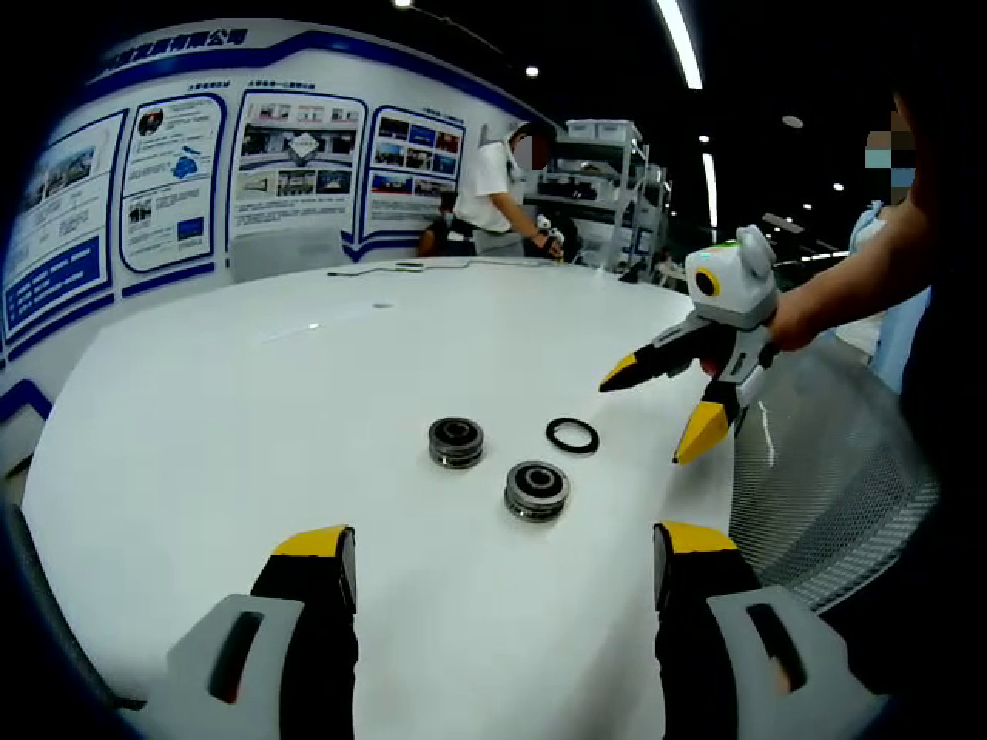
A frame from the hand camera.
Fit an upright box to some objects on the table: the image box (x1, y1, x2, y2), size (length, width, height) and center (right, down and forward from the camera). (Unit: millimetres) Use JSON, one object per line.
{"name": "metal bearing", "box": [504, 461, 569, 521], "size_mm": [38, 34, 21], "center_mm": [27, 80, 200]}

